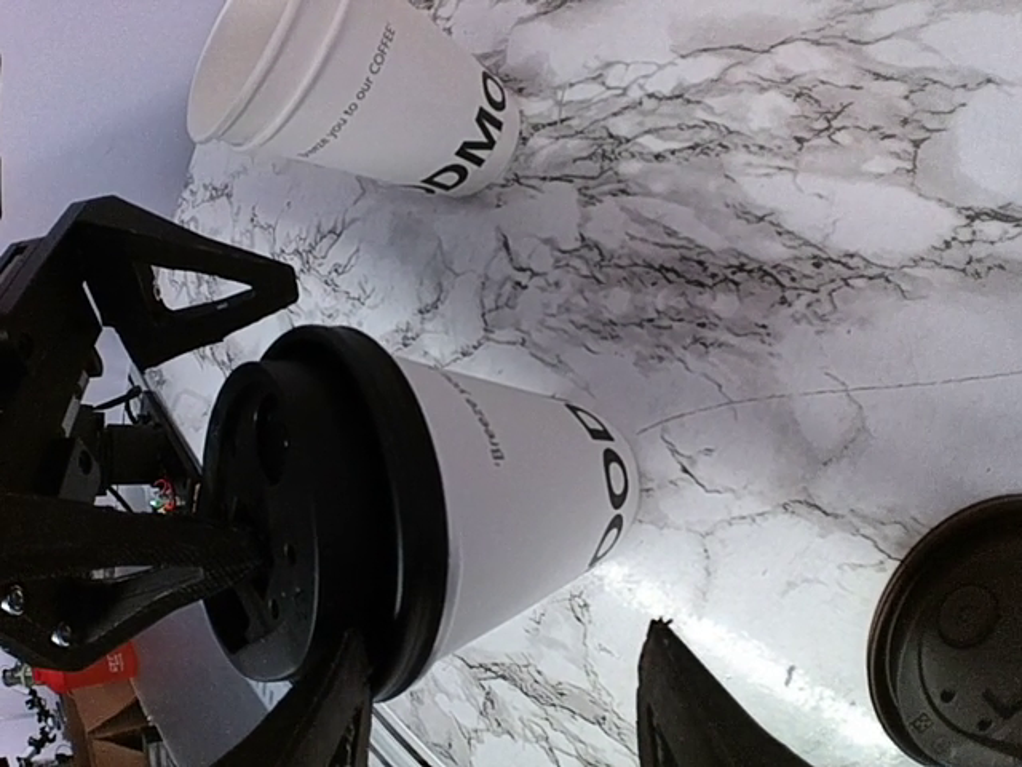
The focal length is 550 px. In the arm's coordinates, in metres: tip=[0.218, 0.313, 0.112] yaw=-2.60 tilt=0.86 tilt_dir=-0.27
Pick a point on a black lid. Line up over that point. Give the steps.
Black lid: at (946, 638)
Where the gripper would land: (690, 558)
Error right in the picture ≈ 0.086 m
Error up in the picture ≈ -0.019 m
Picture right, in the arm's axes = (cos(yaw), sin(yaw)) = (cos(-2.60), sin(-2.60)) = (-0.857, -0.516)
Picture up, in the arm's axes = (-sin(yaw), cos(yaw)) = (0.516, -0.857)
Move = error right × picture right + error up × picture up = 0.086 × (-0.857, -0.516) + (-0.019) × (0.516, -0.857) = (-0.084, -0.028) m
Goal = tip + move = (0.218, 0.313) + (-0.084, -0.028) = (0.134, 0.285) m
Distance to move = √((-0.084)² + (-0.028)²) = 0.089 m
Lined up to begin with (within 0.02 m)? 0.089 ≥ 0.02, so no
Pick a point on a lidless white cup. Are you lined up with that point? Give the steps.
Lidless white cup: at (356, 87)
Where the gripper would land: (690, 558)
Error right in the picture ≈ -0.066 m
Error up in the picture ≈ 0.158 m
Picture right, in the arm's axes = (cos(yaw), sin(yaw)) = (cos(-2.60), sin(-2.60)) = (-0.857, -0.516)
Picture up, in the arm's axes = (-sin(yaw), cos(yaw)) = (0.516, -0.857)
Move = error right × picture right + error up × picture up = -0.066 × (-0.857, -0.516) + 0.158 × (0.516, -0.857) = (0.138, -0.101) m
Goal = tip + move = (0.218, 0.313) + (0.138, -0.101) = (0.356, 0.212) m
Distance to move = √(0.138² + (-0.101)²) = 0.171 m
Lined up (within 0.02 m)? 0.171 ≥ 0.02, so no
